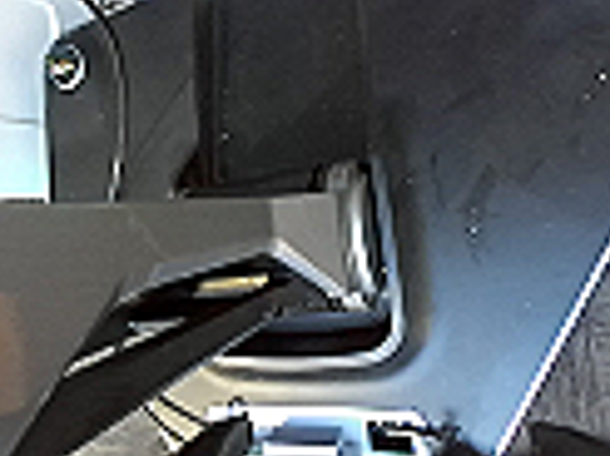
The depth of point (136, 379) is 151 mm.
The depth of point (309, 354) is 406 mm.
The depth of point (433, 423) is 378 mm.
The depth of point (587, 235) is 342 mm.
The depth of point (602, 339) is 599 mm.
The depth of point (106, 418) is 139 mm.
